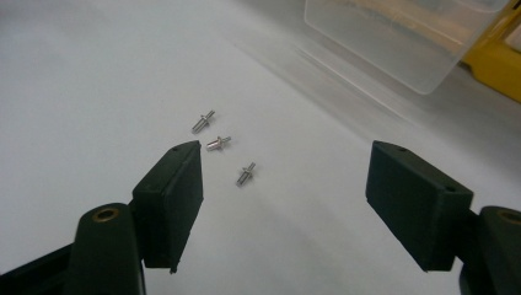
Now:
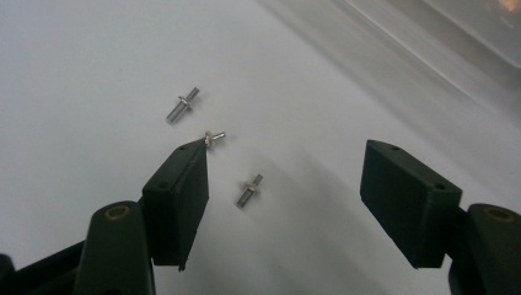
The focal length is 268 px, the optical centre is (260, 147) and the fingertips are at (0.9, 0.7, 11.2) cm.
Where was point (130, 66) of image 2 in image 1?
[169, 98]
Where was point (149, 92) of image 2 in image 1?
[180, 114]
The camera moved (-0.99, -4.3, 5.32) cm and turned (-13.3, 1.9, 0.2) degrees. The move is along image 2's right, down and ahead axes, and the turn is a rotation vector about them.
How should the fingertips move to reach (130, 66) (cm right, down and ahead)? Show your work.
In image 1: (169, 98)
Lens distortion: small
With the camera's turn undone = (169, 98) rotated by (13.3, -1.9, -0.2) degrees = (151, 29)
Parallax in y = 29 - 66 = -37 px
Pixels from centre = 29 - 147 = -118 px
Depth = (focal length * move down - pixels from centre * move ahead) / parallax = (268 * (-4.3) - (-118) * 5.32) / (-37) = (-1152.4 - (-627.76)) / (-37) = -524.64 / (-37) = 14.2 cm
Right of the camera = (x - centre x) * depth / focal length = (130 - 260) * 14.2 / 268 = -6.9 cm
Down from the camera = (y - centre y) * depth / focal length = (66 - 147) * 14.2 / 268 = -4.3 cm
Offset = (right, down, depth) - fingertips = (-6.9, -4.3, 14.2) - (0.9, 0.7, 11.2) = (-7.8, -5.0, 3.0) cm
Would closing now pinch that exact spot? no
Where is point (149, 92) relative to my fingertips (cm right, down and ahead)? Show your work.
In image 1: (180, 114)
Lens distortion: small
With the camera's turn undone = (180, 114) rotated by (13.3, -1.9, -0.2) degrees = (165, 47)
Parallax in y = 47 - 92 = -45 px
Pixels from centre = 47 - 147 = -100 px
Depth = (focal length * move down - pixels from centre * move ahead) / parallax = (268 * (-4.3) - (-100) * 5.32) / (-45) = (-1152.4 - (-532)) / (-45) = -620.4 / (-45) = 13.8 cm
Right of the camera = (x - centre x) * depth / focal length = (149 - 260) * 13.8 / 268 = -5.7 cm
Down from the camera = (y - centre y) * depth / focal length = (92 - 147) * 13.8 / 268 = -2.8 cm
Offset = (right, down, depth) - fingertips = (-5.7, -2.8, 13.8) - (0.9, 0.7, 11.2) = (-6.6, -3.5, 2.6) cm
Would closing now pinch that exact spot? no
